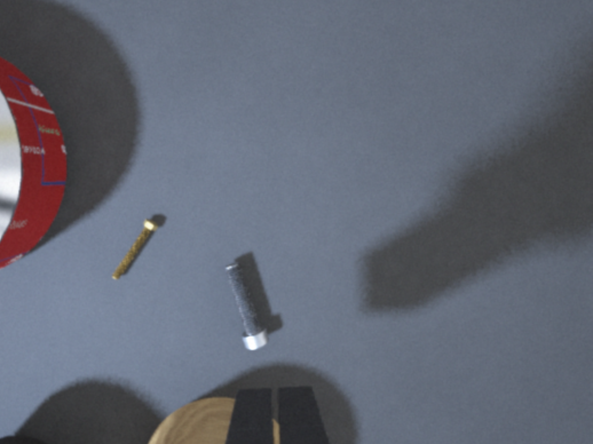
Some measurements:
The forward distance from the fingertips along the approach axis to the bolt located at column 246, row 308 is 4cm.
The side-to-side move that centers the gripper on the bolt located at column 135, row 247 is 5cm left.
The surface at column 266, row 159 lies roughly 9cm from the fingertips.
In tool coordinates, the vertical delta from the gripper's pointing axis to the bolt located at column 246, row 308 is 2cm up.
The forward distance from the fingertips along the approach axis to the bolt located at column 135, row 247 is 5cm.
